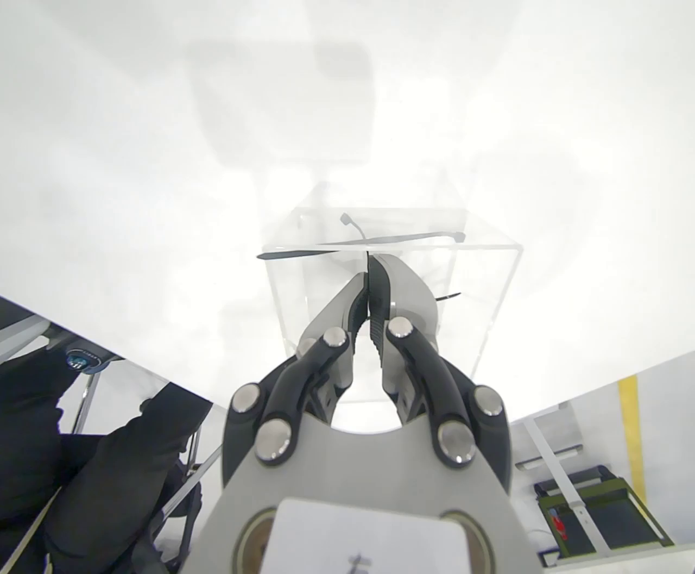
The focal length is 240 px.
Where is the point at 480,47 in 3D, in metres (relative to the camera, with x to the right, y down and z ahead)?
(0.043, -0.084, 0.092)

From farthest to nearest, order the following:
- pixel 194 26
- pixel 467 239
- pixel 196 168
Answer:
pixel 467 239, pixel 196 168, pixel 194 26

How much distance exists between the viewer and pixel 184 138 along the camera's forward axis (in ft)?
0.337

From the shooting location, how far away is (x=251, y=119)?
0.100 meters

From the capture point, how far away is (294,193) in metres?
0.116

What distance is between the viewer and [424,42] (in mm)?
90

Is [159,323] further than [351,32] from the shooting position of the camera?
Yes

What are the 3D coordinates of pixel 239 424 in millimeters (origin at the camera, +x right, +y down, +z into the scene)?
(-35, 43, 66)

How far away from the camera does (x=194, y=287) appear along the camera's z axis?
14.1 centimetres

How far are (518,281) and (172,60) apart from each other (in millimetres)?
195

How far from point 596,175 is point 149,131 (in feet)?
0.668

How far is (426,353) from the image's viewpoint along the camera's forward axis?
0.079 m

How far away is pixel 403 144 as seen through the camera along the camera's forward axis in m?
0.108

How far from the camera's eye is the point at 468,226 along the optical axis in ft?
0.424

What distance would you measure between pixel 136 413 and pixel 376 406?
5.905ft

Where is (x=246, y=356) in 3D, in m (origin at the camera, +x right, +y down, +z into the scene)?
(-0.087, 0.063, 0.172)

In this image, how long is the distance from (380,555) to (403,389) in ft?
0.145

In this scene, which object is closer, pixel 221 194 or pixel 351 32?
pixel 351 32

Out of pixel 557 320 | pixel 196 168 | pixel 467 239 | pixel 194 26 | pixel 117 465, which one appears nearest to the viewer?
pixel 194 26

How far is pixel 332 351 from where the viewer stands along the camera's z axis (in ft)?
0.264

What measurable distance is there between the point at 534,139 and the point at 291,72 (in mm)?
107

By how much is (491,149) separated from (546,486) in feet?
9.702

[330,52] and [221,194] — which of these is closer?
[330,52]
